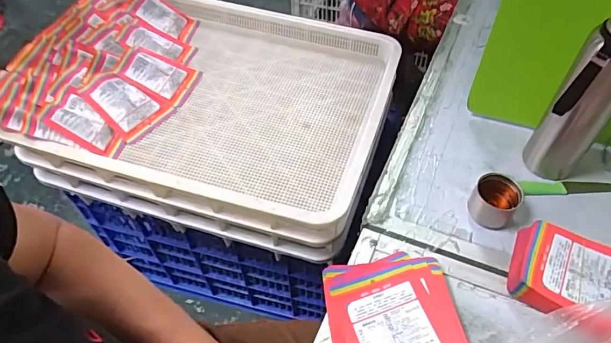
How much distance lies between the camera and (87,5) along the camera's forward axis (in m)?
0.929

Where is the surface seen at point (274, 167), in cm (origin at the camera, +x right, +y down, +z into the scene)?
(-5.3, -0.7, 76.8)

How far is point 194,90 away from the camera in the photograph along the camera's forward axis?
894 millimetres

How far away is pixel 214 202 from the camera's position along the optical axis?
0.694m

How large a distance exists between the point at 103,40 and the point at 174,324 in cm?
68.2

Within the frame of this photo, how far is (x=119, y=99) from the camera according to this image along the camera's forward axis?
82.6cm

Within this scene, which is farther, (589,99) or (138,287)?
(589,99)

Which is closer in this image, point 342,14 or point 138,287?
point 138,287

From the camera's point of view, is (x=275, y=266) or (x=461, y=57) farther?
(x=275, y=266)

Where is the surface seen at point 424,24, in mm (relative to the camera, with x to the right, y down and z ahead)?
(289, -355, 1017)

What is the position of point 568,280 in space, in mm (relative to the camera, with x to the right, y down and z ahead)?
(317, 132, 485)

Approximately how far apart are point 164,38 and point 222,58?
128 mm

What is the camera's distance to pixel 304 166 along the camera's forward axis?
2.520ft

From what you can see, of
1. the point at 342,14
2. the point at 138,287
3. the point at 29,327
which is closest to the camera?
the point at 29,327

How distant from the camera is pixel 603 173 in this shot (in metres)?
0.608

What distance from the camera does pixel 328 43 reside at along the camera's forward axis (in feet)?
3.132

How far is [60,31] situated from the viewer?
0.850m

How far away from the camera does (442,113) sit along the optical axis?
0.706 meters

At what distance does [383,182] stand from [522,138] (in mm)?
235

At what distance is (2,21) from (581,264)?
7.681 feet

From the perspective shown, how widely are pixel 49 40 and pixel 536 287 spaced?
2.993 feet

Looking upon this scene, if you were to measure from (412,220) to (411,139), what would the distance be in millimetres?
156

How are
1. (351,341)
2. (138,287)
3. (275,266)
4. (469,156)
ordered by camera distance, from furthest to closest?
(275,266) > (469,156) > (351,341) > (138,287)
